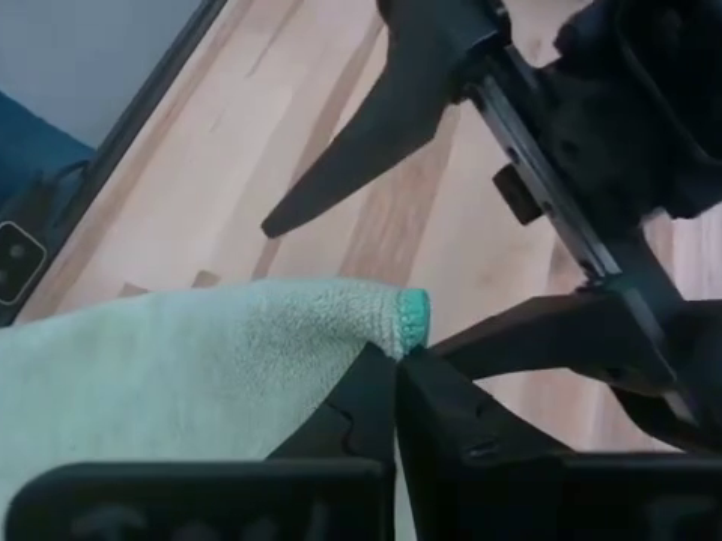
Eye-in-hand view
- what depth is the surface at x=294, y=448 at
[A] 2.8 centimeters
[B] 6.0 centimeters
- [B] 6.0 centimeters
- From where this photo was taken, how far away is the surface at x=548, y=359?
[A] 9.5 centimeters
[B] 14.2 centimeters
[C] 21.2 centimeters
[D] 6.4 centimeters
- [B] 14.2 centimeters
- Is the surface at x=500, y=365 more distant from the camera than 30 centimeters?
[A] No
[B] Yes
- [A] No
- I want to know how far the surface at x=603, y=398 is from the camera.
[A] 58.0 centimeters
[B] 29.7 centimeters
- [B] 29.7 centimeters
